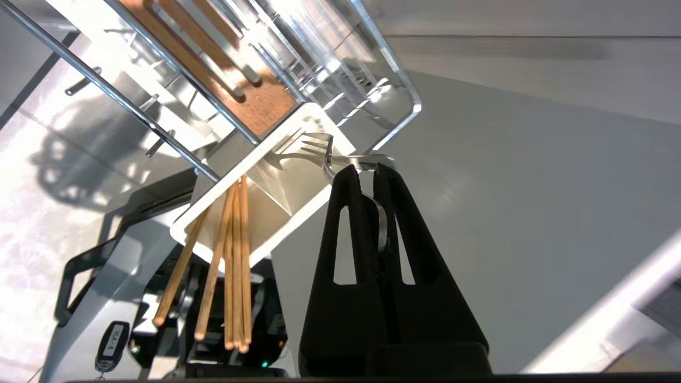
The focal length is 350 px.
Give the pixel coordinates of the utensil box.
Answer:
[289,225]

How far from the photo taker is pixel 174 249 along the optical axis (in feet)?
2.166

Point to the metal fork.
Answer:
[329, 150]

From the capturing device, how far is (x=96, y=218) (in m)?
0.863

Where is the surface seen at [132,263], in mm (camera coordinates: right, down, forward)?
(-384, 126, 640)

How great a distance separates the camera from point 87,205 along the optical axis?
844mm

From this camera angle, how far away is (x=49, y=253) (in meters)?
0.856

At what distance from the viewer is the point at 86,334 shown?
66.6 cm

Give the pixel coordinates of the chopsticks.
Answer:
(233,255)

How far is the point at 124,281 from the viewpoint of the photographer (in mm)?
650

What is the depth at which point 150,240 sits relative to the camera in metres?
0.630

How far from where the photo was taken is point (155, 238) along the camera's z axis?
2.068 ft

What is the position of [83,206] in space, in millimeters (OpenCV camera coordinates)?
(-626, 27, 843)
